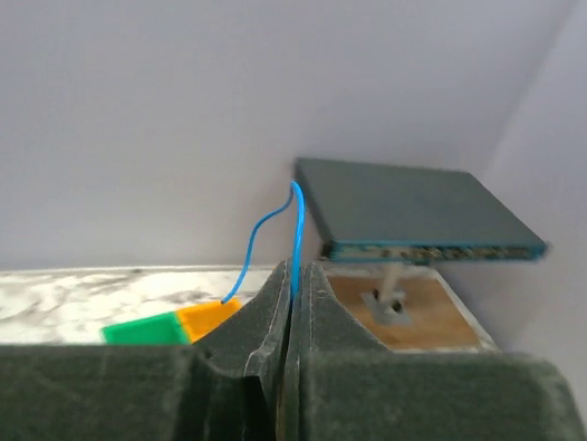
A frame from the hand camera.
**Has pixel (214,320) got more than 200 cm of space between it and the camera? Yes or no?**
no

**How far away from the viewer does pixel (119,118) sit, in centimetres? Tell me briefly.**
Roughly 75.6 cm.

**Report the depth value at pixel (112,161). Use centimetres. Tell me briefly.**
About 79.9 cm from the camera.

